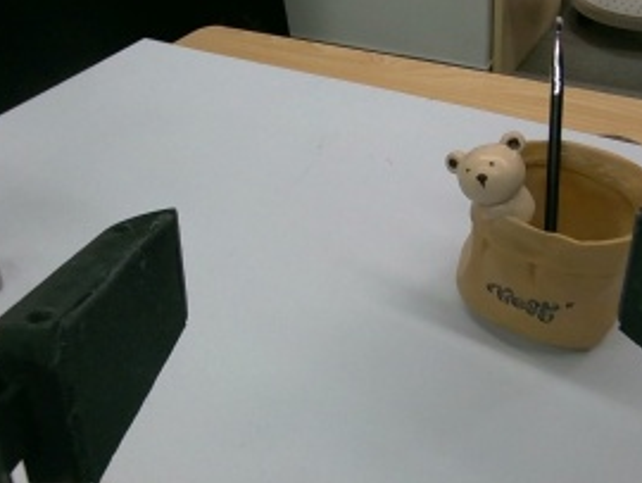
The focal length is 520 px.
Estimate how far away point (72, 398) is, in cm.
6.1
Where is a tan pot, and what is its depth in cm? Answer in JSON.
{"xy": [540, 279], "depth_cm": 22.1}
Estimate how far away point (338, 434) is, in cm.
23.4
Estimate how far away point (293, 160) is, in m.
0.403
